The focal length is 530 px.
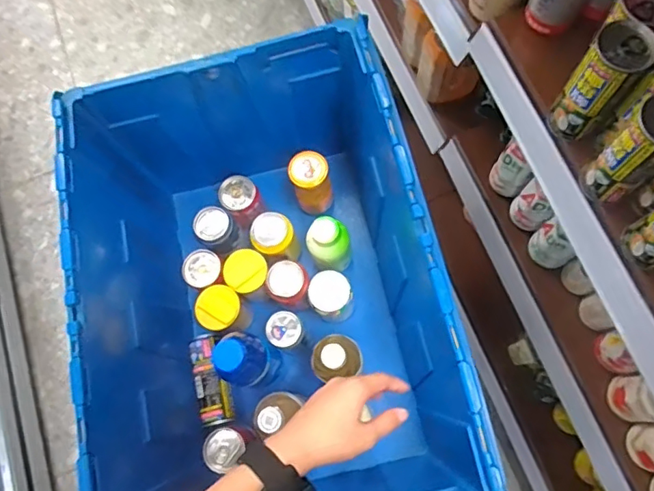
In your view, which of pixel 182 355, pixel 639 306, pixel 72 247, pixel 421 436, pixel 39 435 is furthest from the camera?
pixel 39 435

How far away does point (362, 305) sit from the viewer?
0.859 m

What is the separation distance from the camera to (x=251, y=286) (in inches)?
30.70

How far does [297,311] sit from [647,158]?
52.4cm

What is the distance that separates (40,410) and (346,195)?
0.973 m

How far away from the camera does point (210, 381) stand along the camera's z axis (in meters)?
0.796

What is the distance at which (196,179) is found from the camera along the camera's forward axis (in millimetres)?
868

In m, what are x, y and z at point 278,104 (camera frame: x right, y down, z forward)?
(-0.071, -0.207, 0.775)

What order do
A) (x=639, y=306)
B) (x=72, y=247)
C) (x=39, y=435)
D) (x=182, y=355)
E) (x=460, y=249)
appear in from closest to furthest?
(x=639, y=306)
(x=72, y=247)
(x=182, y=355)
(x=460, y=249)
(x=39, y=435)

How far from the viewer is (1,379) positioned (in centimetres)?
123.9

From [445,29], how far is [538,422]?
31.51 inches

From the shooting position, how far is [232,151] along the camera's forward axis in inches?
33.26

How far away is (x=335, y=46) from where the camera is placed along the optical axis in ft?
2.275

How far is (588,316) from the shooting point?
822 mm

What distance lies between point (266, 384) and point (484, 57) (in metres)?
0.553

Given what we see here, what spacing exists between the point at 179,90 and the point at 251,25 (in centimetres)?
95.0

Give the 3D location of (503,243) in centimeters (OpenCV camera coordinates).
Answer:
(29.9, -0.4, 89.0)

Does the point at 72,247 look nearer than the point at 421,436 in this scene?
Yes

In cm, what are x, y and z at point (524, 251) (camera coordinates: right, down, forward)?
(32.3, 1.1, 86.3)

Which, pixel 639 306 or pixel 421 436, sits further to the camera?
pixel 421 436

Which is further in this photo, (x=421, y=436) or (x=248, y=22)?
(x=248, y=22)

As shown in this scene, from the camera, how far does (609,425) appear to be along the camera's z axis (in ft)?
2.586

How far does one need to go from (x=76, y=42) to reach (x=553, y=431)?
162.5cm
